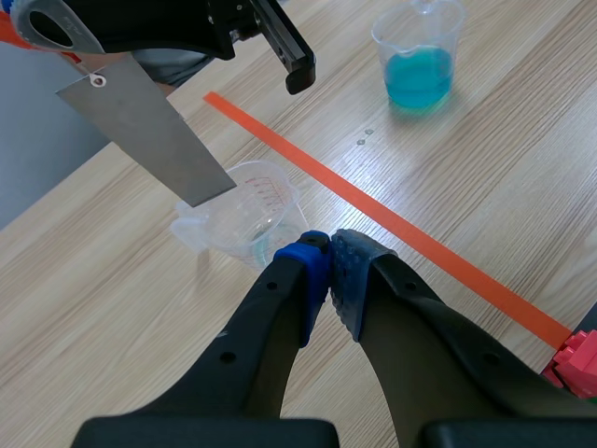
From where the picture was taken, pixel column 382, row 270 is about 9.7 cm away.
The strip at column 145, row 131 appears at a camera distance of 17.9 cm.
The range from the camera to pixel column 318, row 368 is 32.7 cm.
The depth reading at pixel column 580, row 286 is 30.3 cm.
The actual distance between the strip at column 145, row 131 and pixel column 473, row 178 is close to 32.1 cm.
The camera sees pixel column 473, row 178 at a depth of 37.5 cm.
